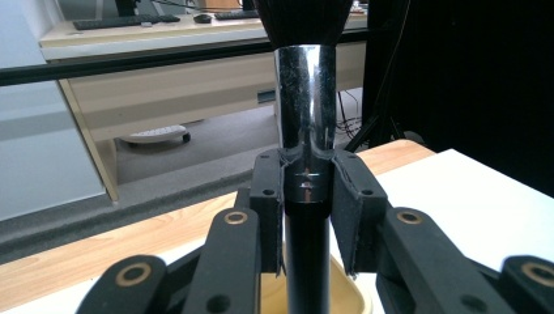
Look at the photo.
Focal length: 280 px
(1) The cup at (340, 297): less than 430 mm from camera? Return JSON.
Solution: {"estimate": true}
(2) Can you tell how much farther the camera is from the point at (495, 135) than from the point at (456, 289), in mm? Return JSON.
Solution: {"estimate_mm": 1080}
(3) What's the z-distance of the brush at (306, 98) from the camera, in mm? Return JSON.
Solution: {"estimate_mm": 93}
